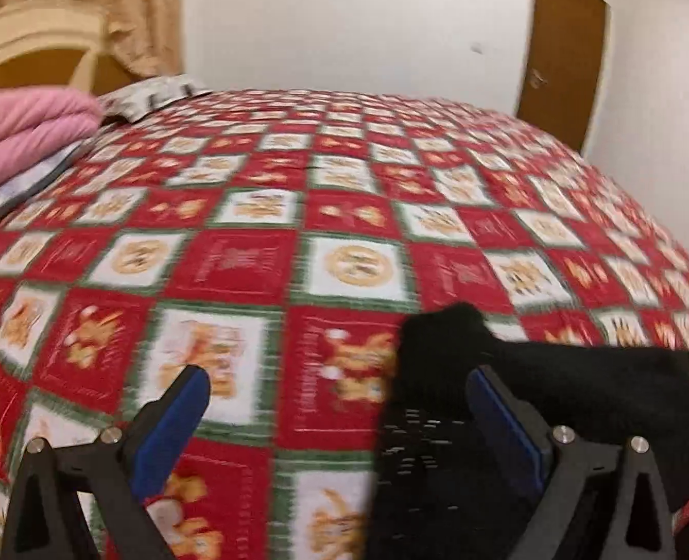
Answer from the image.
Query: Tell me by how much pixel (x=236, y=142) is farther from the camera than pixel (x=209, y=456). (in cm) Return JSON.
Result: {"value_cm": 36.1}
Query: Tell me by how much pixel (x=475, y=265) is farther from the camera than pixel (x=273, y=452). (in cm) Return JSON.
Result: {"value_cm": 13.6}
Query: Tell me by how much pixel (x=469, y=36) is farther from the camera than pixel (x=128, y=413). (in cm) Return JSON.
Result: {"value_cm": 155.2}
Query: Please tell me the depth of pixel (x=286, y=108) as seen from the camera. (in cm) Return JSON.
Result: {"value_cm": 76.5}
